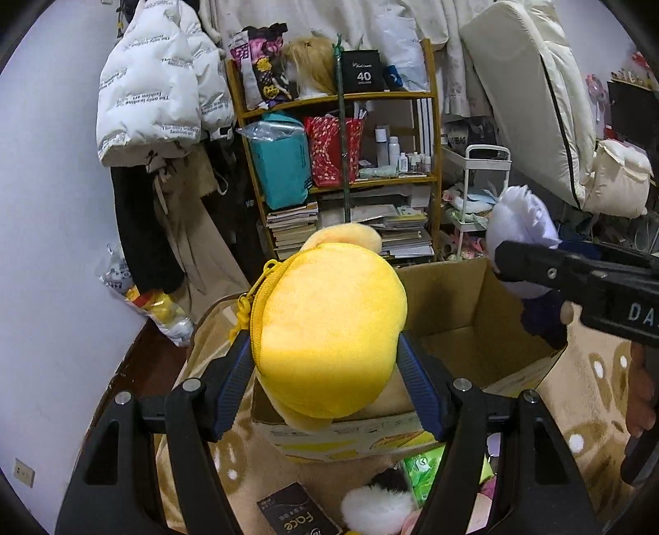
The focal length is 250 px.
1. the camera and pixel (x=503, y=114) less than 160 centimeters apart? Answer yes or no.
yes
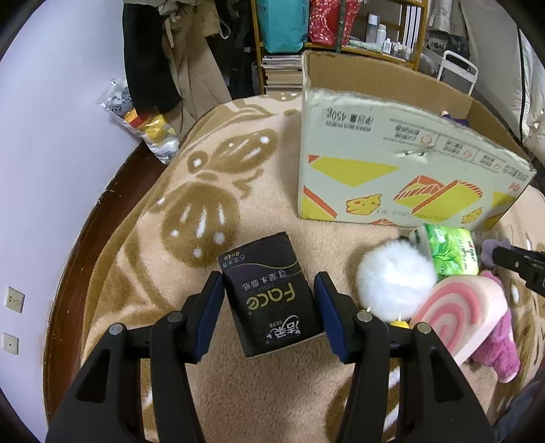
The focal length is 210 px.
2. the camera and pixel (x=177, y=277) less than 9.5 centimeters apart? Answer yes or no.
no
